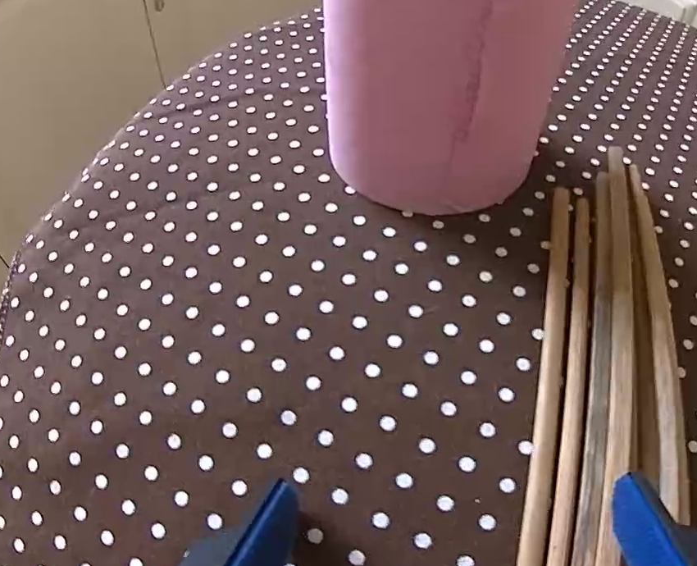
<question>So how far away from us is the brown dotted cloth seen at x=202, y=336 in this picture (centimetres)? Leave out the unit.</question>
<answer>15.2</answer>
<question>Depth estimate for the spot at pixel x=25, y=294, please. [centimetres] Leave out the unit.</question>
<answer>17.0</answer>
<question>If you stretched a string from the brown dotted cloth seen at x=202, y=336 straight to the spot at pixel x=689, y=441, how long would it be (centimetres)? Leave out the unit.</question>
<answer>15.3</answer>
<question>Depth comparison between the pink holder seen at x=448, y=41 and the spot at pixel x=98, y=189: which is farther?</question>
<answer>spot at pixel x=98, y=189</answer>
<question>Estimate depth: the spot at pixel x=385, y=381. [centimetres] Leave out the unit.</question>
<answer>13.9</answer>
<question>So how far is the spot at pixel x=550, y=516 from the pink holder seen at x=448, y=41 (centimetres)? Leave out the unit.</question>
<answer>12.8</answer>
